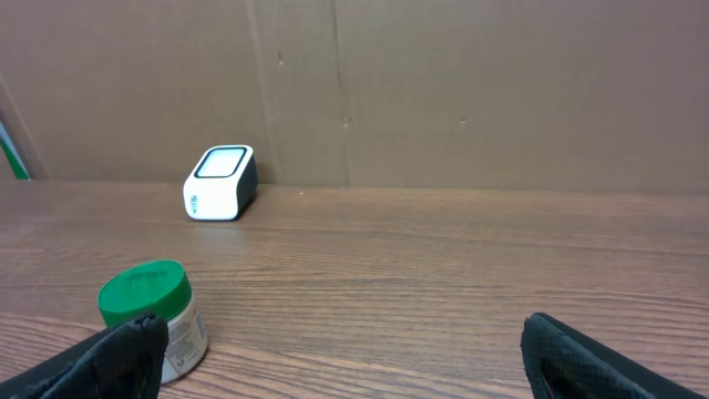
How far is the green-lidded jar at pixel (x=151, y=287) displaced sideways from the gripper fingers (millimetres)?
162 mm left
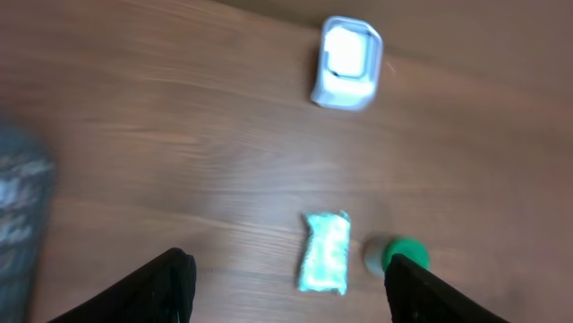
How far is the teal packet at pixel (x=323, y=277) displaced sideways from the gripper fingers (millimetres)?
54 mm right
